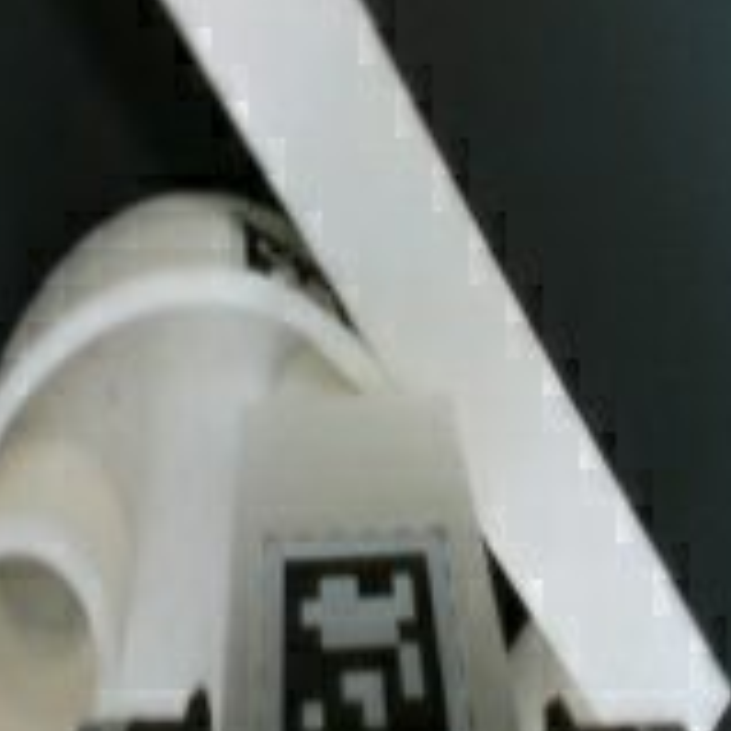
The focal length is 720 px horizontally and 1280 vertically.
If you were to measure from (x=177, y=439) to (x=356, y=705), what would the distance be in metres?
0.078

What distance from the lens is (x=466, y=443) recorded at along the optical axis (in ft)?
0.424

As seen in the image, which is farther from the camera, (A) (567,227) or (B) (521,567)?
(A) (567,227)

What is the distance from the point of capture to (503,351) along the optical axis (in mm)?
127

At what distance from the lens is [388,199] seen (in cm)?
11.8

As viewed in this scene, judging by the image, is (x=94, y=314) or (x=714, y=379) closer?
(x=94, y=314)

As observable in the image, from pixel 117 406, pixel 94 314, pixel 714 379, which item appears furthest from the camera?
pixel 714 379

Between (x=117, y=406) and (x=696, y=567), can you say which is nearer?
(x=117, y=406)

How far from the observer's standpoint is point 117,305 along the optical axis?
0.383 feet

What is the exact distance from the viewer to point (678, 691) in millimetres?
149

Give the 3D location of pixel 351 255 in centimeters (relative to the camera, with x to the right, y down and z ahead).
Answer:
(-0.2, -1.0, 11.9)

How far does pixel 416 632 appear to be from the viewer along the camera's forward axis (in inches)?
3.11

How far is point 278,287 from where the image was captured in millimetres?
120

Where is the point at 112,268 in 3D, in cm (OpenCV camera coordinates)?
(-4.3, -0.9, 12.1)

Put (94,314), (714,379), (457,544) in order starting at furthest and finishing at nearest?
(714,379) > (94,314) > (457,544)

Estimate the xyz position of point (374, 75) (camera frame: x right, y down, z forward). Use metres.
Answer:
(0.001, -0.025, 0.114)

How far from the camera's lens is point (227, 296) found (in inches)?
4.66

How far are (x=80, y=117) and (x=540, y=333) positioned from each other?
98mm

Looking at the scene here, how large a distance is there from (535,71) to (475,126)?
0.044 ft

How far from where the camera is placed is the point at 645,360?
0.166m

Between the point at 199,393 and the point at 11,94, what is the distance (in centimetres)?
4.6

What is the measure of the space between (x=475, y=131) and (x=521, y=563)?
5.0 centimetres
